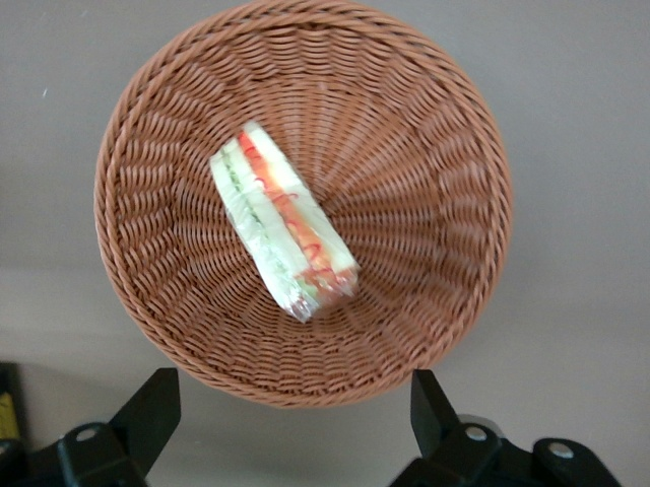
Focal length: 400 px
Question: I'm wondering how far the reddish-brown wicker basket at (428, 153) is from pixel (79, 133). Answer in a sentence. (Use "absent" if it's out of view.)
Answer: The estimated distance from the reddish-brown wicker basket at (428, 153) to pixel (79, 133) is 27.9 cm.

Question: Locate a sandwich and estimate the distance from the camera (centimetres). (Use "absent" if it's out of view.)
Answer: (281, 223), 22.8 cm

